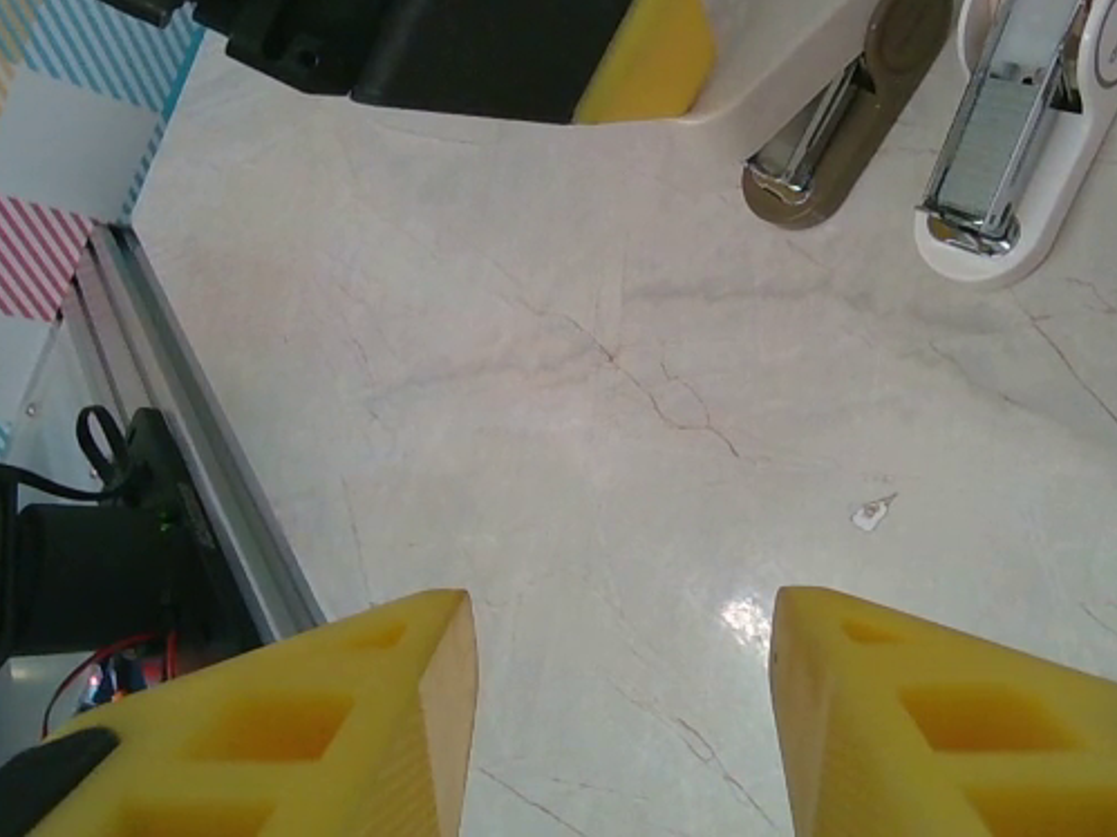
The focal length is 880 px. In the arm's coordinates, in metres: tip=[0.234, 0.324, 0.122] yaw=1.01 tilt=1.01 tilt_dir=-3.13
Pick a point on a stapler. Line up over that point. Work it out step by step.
Stapler: at (1059, 7)
Spot straight below the gripper: (987, 617)
Error right in the picture ≈ 0.039 m
Error up in the picture ≈ 0.109 m
Picture right, in the arm's axes = (cos(yaw), sin(yaw)) = (cos(1.01), sin(1.01)) = (0.532, 0.847)
Picture up, in the arm's axes = (-sin(yaw), cos(yaw)) = (-0.847, 0.532)
Move = error right × picture right + error up × picture up = 0.039 × (0.532, 0.847) + 0.109 × (-0.847, 0.532) = (-0.072, 0.091) m
New position = tip + move = (0.234, 0.324) + (-0.072, 0.091) = (0.162, 0.415) m
Distance to move = √((-0.072)² + 0.091²) = 0.116 m
Already lined up (within 0.02 m)? 0.116 ≥ 0.02, so no
